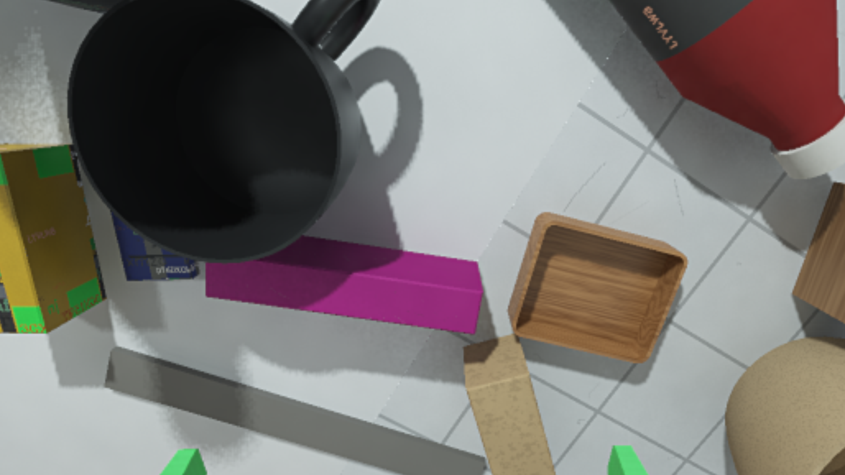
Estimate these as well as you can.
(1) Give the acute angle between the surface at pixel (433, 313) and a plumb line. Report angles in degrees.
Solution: 90
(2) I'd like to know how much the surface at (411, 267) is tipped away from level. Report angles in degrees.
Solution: 90
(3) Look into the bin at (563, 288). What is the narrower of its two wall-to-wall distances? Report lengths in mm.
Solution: 52
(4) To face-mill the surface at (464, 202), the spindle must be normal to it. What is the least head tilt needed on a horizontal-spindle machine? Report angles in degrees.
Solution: 90
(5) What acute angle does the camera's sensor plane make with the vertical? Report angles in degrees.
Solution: 76
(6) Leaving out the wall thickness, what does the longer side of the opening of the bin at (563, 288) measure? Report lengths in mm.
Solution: 63
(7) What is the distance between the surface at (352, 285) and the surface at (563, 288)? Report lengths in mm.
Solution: 102
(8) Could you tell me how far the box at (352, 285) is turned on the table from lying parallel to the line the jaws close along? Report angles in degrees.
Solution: 9
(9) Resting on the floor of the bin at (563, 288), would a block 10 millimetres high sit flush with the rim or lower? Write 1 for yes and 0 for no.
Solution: 1
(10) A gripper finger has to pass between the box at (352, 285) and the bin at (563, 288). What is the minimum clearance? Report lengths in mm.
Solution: 19
